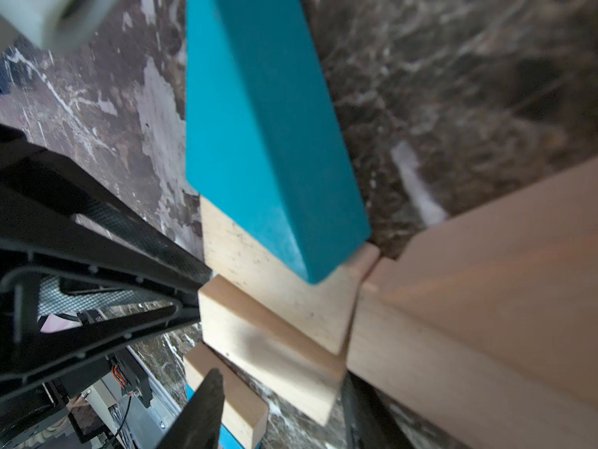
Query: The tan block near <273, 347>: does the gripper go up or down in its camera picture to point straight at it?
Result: up
